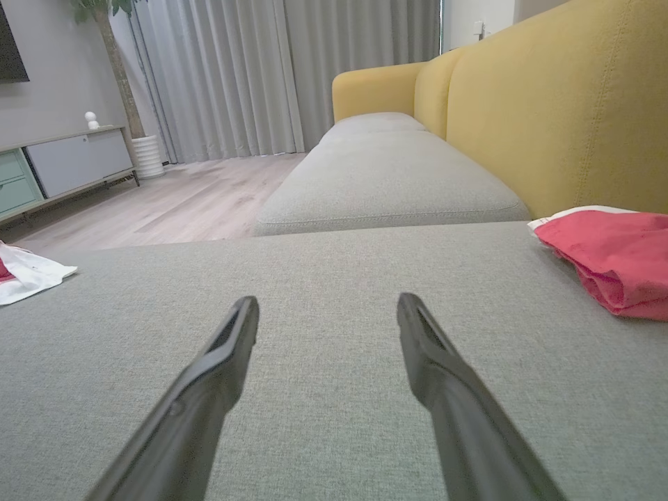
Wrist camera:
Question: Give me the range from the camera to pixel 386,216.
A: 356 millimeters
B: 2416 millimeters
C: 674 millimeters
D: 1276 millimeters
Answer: C

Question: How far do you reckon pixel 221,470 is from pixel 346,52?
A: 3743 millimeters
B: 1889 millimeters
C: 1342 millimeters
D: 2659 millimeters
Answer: A

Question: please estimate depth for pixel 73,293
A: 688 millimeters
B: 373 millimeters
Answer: B

